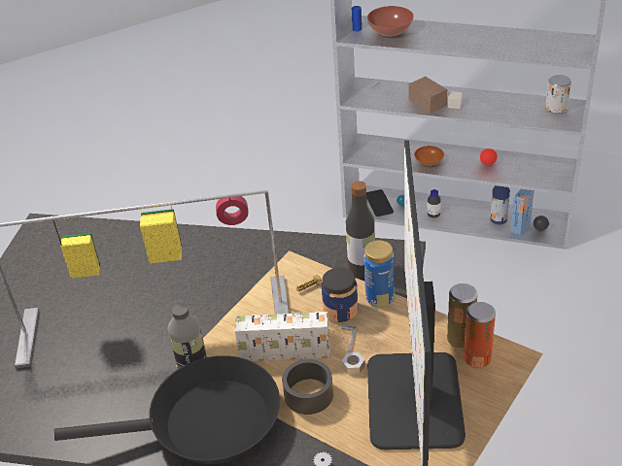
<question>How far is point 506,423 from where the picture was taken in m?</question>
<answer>2.70 m</answer>
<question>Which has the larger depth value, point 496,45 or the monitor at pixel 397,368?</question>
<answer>point 496,45</answer>
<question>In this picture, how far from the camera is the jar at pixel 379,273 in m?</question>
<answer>1.80 m</answer>
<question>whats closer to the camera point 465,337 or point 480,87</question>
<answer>point 465,337</answer>
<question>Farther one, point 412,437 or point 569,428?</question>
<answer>point 569,428</answer>
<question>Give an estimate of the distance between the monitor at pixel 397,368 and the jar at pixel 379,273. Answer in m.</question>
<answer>0.20 m</answer>
